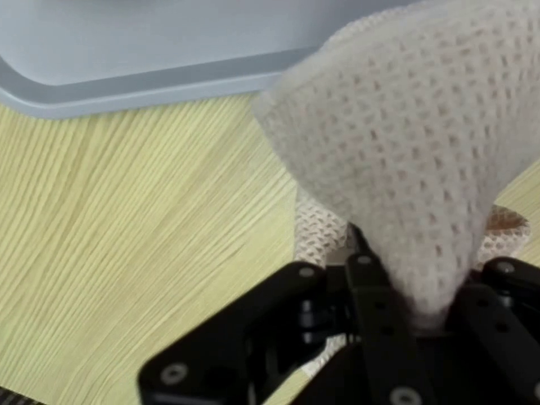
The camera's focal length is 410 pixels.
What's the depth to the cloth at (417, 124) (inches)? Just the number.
4.2

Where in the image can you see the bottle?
not in the image

